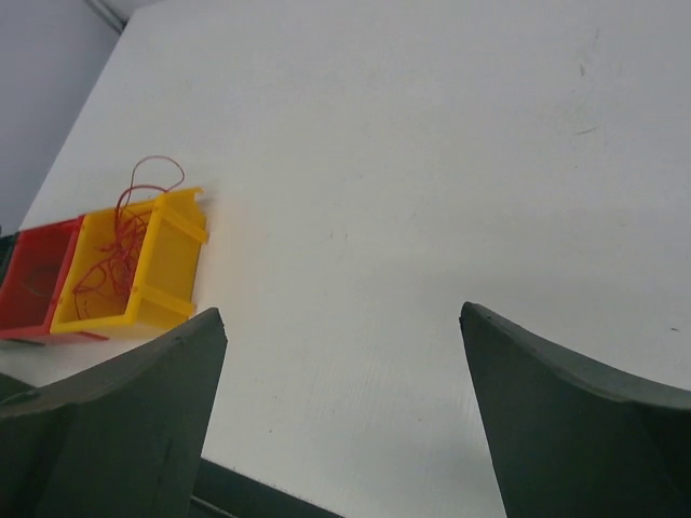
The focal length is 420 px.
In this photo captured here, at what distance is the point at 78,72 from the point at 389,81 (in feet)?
2.27

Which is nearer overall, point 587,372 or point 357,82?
point 587,372

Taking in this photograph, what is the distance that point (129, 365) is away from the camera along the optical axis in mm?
93

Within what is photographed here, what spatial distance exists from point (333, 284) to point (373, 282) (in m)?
0.04

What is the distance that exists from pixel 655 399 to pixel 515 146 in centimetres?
35.3

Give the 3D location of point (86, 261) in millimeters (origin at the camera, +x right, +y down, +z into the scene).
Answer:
(-292, -4, 469)

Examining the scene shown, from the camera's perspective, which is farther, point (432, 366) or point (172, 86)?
point (172, 86)

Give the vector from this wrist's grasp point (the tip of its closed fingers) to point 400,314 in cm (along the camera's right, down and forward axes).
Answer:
(4.7, 2.5, 21.2)

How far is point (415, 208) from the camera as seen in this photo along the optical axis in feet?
1.29

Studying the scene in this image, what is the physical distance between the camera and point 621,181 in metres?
0.33

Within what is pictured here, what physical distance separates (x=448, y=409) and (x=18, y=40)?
0.92m

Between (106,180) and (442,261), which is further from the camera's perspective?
(106,180)

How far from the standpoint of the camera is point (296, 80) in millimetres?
540

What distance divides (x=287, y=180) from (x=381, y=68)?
17.0cm

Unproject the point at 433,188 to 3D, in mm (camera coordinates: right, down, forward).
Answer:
(81, -72, 395)

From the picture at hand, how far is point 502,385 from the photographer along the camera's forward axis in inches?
4.39

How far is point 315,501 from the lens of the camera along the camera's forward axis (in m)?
0.33

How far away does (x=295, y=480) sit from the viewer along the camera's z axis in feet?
1.13

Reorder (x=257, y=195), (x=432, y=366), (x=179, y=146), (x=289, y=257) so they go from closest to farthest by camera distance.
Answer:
(x=432, y=366) → (x=289, y=257) → (x=257, y=195) → (x=179, y=146)

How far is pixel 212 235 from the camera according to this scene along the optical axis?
49.3 cm

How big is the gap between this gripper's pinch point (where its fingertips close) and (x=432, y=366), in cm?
20.7

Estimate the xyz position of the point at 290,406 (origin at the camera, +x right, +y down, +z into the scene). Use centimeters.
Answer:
(-4.9, 12.5, 37.1)

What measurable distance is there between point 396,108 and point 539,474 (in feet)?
1.38

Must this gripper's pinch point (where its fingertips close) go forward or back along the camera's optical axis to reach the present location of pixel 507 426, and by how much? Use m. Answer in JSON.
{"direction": "back", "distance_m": 0.040}

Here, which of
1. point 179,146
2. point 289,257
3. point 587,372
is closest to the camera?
point 587,372

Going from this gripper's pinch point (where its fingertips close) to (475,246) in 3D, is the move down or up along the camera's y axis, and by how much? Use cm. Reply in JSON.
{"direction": "up", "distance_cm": 3.3}

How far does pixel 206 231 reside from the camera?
0.50 meters
